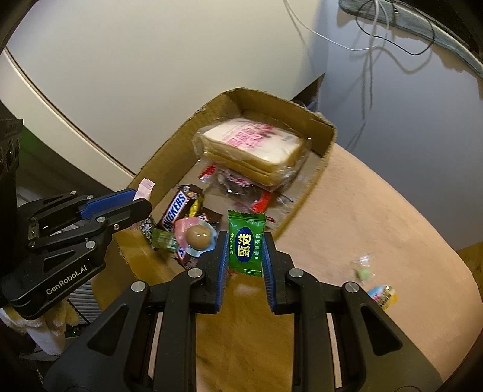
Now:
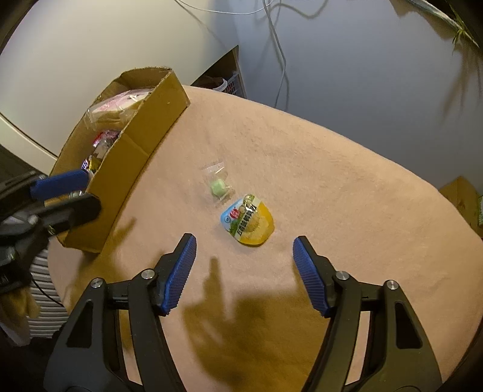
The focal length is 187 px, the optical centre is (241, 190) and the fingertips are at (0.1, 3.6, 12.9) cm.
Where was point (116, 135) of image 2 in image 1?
[252, 187]
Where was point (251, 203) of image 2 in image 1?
[389, 292]
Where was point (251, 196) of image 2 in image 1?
[390, 287]
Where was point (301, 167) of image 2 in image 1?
[416, 261]
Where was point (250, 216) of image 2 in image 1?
[386, 301]
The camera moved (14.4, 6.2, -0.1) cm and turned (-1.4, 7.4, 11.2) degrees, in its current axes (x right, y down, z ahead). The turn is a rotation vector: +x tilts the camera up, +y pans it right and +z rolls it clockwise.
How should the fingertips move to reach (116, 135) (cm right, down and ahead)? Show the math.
Match in image 1: (252, 187)
Lens distortion: too large to triangulate
Depth by eye: about 19.4 cm
Right of the camera: about -16.3 cm
Down from the camera: about -7.1 cm
Offset = (right, down, depth) - fingertips = (-16.3, -7.1, 19.4) - (0.1, 3.6, 12.9) = (-16.4, -10.7, 6.5) cm
If I closed now, would that point be between the fingertips? no
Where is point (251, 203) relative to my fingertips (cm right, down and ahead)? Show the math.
Match in image 1: (389, 292)
Lens distortion: too large to triangulate
Depth by eye: about 14.5 cm
Right of the camera = (x - centre x) * depth / focal length = (251 - 241) * 14.5 / 187 = 0.8 cm
Down from the camera = (y - centre y) * depth / focal length = (203 - 190) * 14.5 / 187 = 1.0 cm
Offset = (right, down, depth) - fingertips = (0.8, 1.0, 14.5) - (0.1, 3.6, 12.9) = (0.7, -2.6, 1.6) cm
If I closed now, would that point be between the fingertips? no
